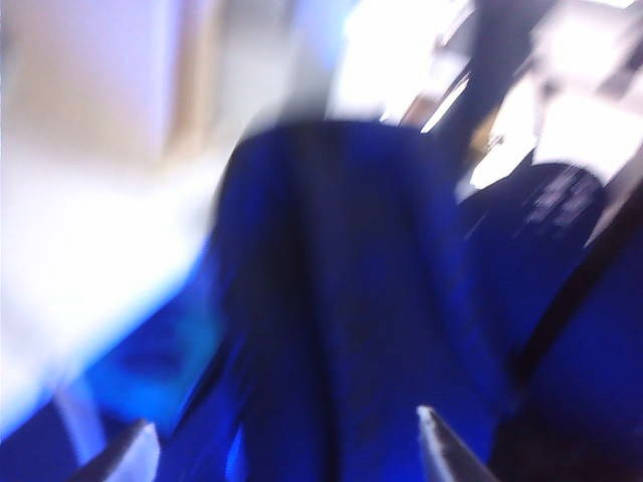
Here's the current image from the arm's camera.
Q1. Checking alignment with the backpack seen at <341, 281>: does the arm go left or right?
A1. right

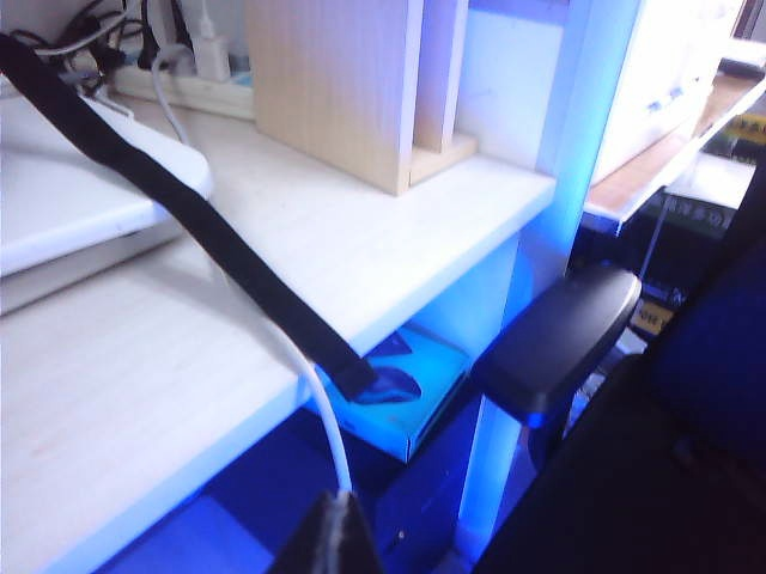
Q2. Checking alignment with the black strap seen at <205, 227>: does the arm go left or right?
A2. left

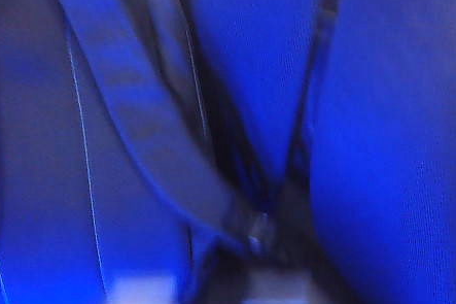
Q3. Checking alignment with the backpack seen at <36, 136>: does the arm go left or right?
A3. left

